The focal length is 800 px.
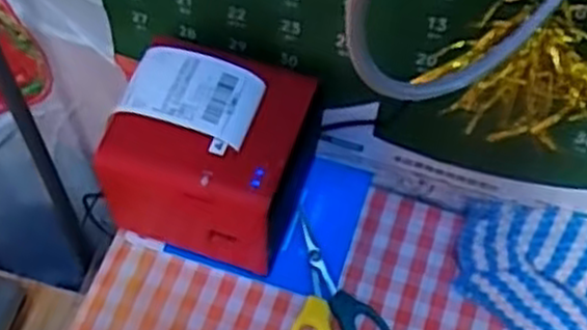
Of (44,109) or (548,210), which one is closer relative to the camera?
(548,210)

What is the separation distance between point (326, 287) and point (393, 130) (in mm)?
125

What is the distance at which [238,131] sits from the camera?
520 mm

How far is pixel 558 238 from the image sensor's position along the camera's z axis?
1.958 ft

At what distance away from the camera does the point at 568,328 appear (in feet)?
1.91

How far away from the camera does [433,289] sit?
607mm

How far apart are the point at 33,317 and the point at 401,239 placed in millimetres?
370

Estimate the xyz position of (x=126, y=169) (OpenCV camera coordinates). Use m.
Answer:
(-0.110, 0.003, 0.525)

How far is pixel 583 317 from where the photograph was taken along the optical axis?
581 millimetres

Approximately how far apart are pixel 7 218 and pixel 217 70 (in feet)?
1.32

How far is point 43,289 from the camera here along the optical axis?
2.520ft

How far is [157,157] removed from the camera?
0.51m

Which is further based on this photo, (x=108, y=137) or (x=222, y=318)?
(x=222, y=318)

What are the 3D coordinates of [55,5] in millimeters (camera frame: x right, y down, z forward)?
(-180, -119, 609)

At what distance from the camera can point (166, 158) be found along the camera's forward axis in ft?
1.67

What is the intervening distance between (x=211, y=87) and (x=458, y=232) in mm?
232

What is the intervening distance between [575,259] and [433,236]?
0.10 meters

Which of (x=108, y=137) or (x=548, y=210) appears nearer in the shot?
(x=108, y=137)

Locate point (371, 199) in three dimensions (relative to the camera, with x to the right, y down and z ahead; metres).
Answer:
(0.061, 0.028, 0.643)

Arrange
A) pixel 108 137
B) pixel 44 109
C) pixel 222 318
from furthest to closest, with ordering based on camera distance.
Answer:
pixel 44 109, pixel 222 318, pixel 108 137

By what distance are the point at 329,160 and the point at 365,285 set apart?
0.11m

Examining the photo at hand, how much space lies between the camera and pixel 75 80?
68.8cm

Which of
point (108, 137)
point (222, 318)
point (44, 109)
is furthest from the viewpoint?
point (44, 109)
